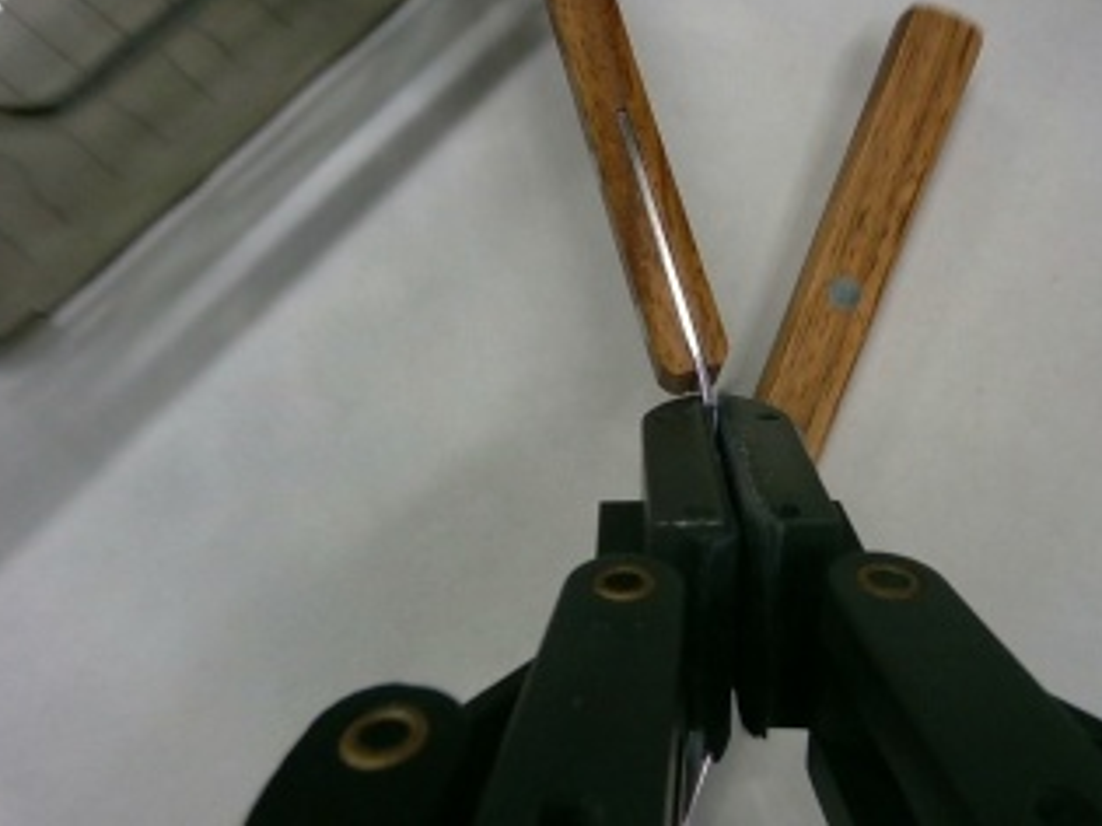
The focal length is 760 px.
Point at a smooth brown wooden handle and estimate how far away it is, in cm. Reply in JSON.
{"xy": [932, 47], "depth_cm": 14.1}
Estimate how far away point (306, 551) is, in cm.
12.1
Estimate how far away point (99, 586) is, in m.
0.118
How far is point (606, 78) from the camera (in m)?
0.104
